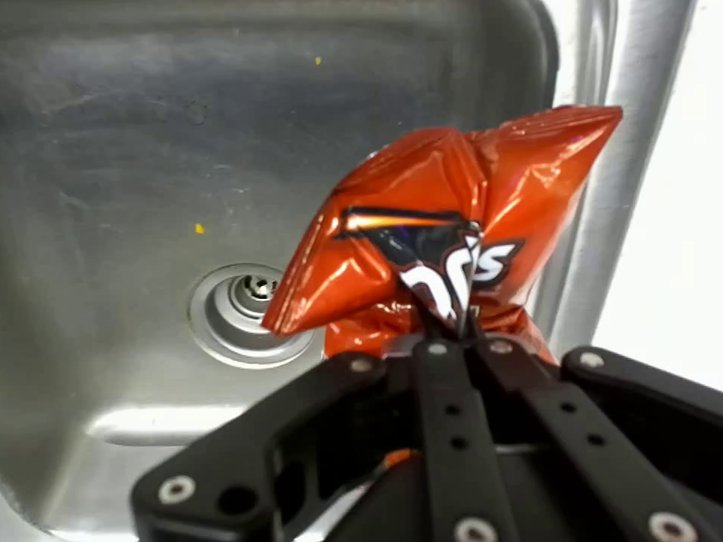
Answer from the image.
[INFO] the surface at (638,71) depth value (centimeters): 24.2
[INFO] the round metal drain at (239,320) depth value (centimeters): 50.2
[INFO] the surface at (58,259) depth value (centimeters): 43.2
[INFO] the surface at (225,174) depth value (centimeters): 40.3
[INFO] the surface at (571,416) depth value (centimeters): 9.6
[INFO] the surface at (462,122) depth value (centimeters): 38.3
